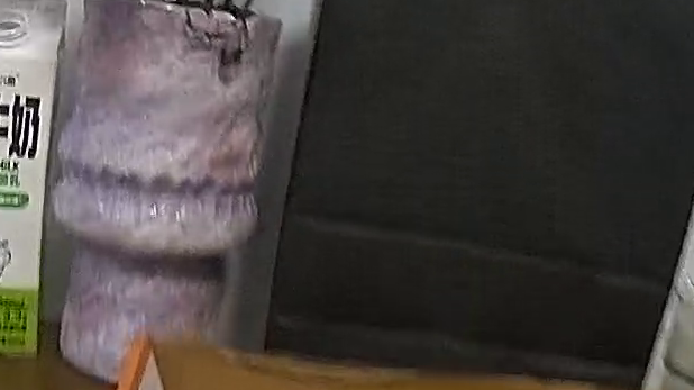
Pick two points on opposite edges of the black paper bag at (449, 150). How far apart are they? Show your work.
Real size: about 24.9 cm
Edges: (301, 116), (692, 206)
Apparent size = sqrt((692 - 301)^2 + (206 - 116)^2) = 401 px
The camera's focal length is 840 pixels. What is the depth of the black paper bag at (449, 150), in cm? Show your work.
Depth = focal length * real size / apparent size = 840 * 24.9 / 401 = 52.2 cm
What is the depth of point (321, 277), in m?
0.510
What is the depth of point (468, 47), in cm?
48.3
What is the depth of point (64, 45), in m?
0.493
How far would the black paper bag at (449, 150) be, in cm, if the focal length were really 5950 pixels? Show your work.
Depth = focal length * real size / apparent size = 5950 * 24.9 / 401 = 369.5 cm
